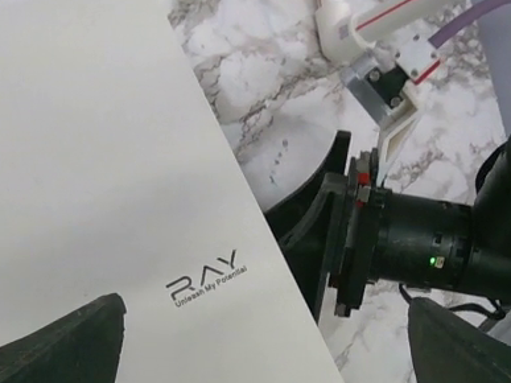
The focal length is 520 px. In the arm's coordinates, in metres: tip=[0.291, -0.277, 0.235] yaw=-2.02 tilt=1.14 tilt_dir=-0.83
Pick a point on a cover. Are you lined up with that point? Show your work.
Cover: pixel (33, 185)
Going straight down, the gripper lands at: (55, 311)
Gap right in the picture ~ -0.034 m
Gap up in the picture ~ 0.058 m
Picture right, in the arm's axes = (cos(yaw), sin(yaw)) = (cos(-2.02), sin(-2.02)) = (-0.434, -0.901)
Picture up, in the arm's axes = (-sin(yaw), cos(yaw)) = (0.901, -0.434)
Move = gap right * picture right + gap up * picture up = -0.034 * (-0.434, -0.901) + 0.058 * (0.901, -0.434) = (0.067, 0.005) m
New position = tip + move = (0.291, -0.277) + (0.067, 0.005) = (0.358, -0.272) m
Length of the move = sqrt(0.067**2 + 0.005**2) = 0.067 m
Lined up (within 0.02 m)? 0.067 >= 0.02, so no
